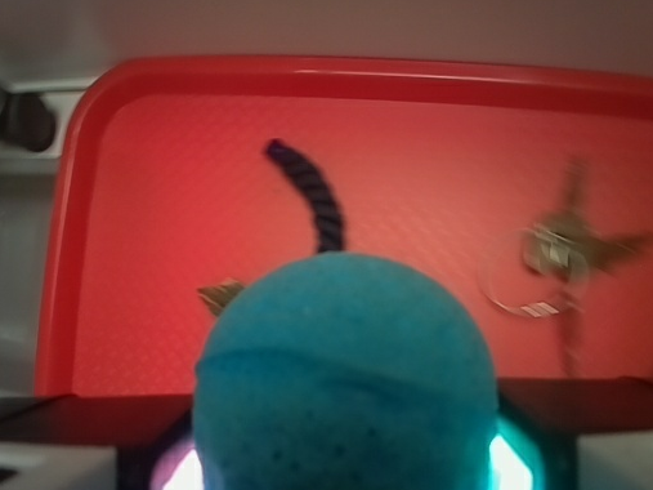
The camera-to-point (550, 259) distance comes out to 10.3 inches.
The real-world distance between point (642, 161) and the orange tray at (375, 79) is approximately 7.1 inches.
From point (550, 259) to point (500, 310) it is 1.7 inches.
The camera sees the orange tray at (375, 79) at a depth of 10.9 inches.
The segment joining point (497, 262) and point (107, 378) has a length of 10.9 inches.
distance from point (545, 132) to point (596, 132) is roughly 1.3 inches
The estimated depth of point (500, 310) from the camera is 10.4 inches.
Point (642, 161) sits 10.4 inches from the camera.
